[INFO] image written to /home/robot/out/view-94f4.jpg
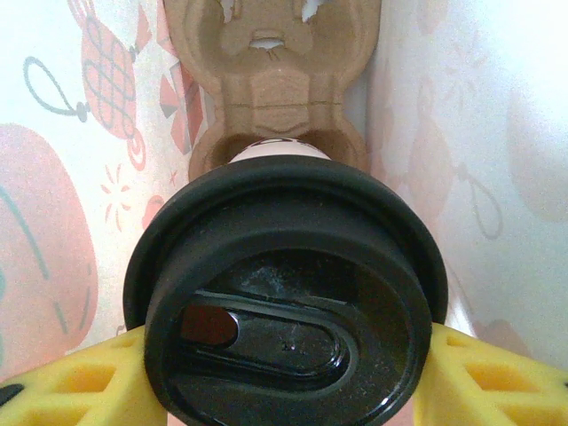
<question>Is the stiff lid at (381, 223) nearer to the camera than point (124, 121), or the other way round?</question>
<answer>stiff lid at (381, 223)</answer>
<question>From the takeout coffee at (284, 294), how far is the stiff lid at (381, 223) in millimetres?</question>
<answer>29</answer>
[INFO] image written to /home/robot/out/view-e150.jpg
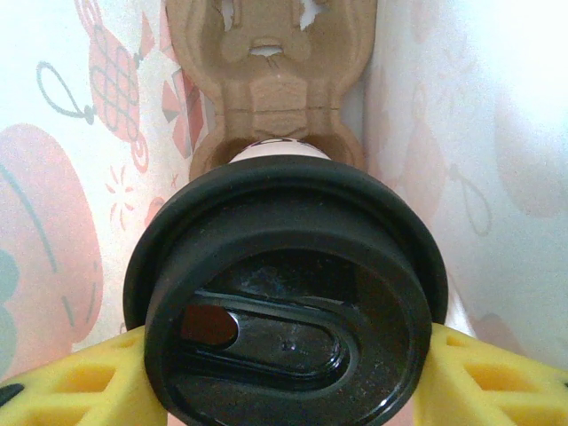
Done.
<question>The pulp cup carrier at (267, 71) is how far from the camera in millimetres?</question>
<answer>189</answer>
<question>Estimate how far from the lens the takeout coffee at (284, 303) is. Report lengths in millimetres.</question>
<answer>76</answer>
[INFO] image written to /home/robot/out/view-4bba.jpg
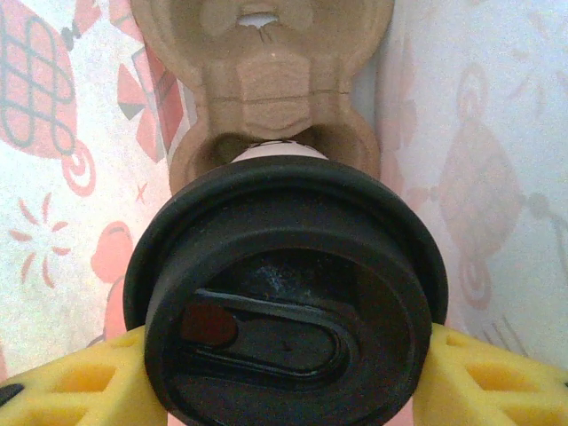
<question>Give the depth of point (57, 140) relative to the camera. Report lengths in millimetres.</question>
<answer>88</answer>
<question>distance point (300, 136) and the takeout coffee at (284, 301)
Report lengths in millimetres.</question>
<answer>107</answer>
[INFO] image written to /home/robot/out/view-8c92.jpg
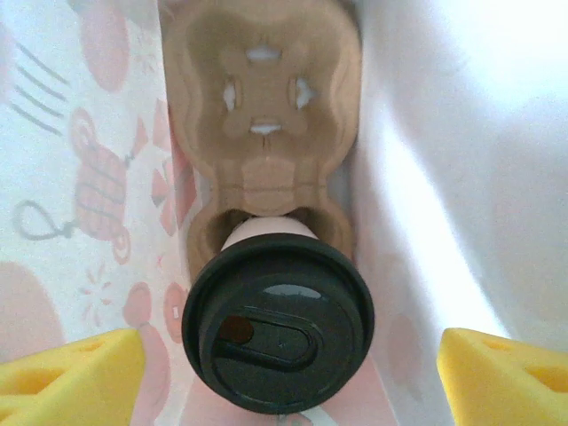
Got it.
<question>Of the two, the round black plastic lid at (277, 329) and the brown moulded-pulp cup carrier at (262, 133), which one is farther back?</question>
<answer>brown moulded-pulp cup carrier</answer>
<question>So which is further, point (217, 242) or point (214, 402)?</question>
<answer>point (217, 242)</answer>
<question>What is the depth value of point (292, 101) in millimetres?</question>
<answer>209</answer>
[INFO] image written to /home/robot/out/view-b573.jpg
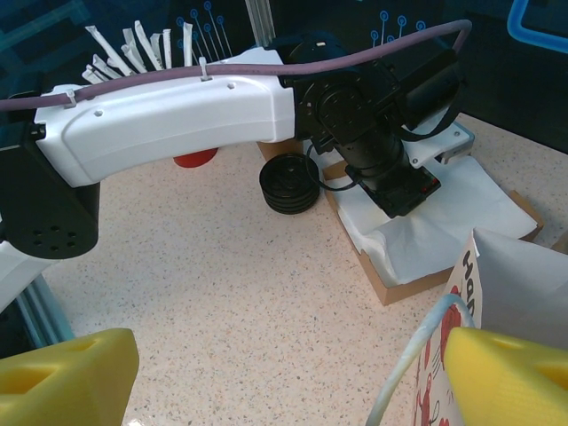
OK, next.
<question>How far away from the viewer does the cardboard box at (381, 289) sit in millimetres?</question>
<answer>416</answer>
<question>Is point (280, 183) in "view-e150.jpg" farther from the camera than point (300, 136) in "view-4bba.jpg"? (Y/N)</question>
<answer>N</answer>
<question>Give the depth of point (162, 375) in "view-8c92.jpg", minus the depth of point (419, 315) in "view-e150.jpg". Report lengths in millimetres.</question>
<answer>95</answer>
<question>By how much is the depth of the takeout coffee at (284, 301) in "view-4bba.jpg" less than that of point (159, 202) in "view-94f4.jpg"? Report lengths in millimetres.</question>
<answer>72</answer>
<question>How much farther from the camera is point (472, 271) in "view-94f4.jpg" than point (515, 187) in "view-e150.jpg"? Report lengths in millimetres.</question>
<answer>20</answer>
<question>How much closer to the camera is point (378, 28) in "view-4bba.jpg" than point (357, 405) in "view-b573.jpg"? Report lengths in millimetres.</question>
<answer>240</answer>
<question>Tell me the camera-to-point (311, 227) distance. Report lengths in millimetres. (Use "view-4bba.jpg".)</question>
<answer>70</answer>
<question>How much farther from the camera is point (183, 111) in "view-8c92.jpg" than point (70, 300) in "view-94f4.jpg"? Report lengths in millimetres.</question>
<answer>112</answer>
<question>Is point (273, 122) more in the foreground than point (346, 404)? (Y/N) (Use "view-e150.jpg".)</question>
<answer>N</answer>
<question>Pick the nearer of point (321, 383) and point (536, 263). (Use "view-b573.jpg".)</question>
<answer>point (536, 263)</answer>
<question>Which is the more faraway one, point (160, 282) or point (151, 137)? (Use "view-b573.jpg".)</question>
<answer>point (160, 282)</answer>
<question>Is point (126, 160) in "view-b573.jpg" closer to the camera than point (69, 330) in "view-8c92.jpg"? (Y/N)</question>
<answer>N</answer>
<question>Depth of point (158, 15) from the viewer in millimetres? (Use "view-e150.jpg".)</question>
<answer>157</answer>
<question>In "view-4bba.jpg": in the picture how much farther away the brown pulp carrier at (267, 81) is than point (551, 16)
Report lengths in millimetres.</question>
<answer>85</answer>
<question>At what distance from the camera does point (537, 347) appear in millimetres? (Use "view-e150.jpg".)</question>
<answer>77</answer>
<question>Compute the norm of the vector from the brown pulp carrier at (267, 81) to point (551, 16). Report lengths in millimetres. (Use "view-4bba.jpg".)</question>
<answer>104</answer>
